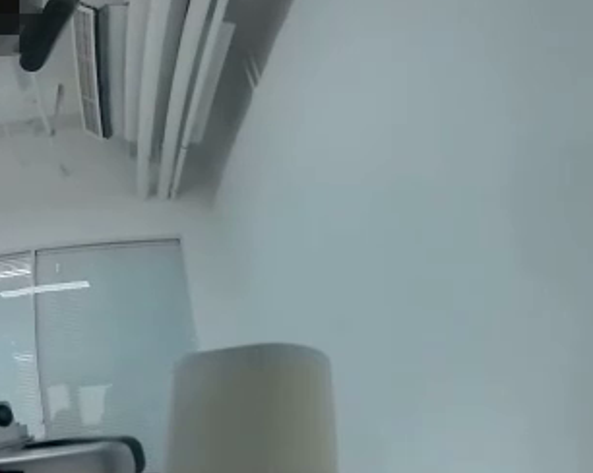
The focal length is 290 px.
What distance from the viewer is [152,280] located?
1984mm

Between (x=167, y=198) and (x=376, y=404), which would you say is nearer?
(x=376, y=404)

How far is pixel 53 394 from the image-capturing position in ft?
4.383

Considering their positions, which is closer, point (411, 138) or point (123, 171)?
point (411, 138)

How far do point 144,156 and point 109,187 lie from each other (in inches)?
19.09

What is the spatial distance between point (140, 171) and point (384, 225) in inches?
76.41

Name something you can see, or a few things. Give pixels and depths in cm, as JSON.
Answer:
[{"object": "cup", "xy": [245, 468], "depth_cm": 7.4}]

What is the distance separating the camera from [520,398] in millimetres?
458

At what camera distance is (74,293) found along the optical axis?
1717 millimetres

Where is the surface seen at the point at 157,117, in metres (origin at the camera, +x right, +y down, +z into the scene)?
(-0.854, -0.812, 1.835)

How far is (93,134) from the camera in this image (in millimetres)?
1838

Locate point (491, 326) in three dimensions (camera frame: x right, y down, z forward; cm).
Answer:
(41.7, 16.1, 54.9)

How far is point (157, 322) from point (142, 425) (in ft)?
2.388

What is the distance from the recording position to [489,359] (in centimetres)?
53.7

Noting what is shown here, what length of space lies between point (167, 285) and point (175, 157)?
93.2 cm

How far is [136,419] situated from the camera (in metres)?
1.475

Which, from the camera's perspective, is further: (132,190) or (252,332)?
(132,190)

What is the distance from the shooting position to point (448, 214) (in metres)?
0.670
